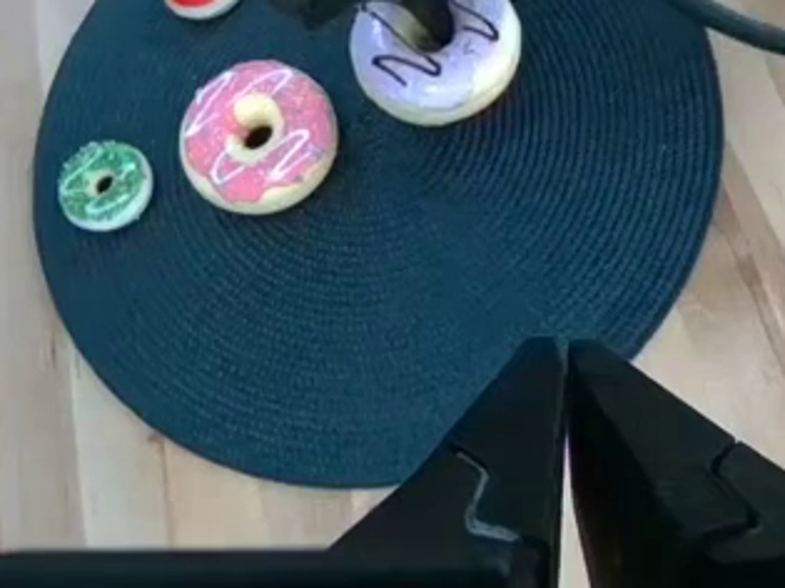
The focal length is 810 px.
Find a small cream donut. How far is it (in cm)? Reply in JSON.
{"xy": [434, 85], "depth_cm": 37.6}
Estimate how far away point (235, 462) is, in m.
0.39
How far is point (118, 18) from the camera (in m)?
0.48
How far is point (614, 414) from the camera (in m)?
0.08
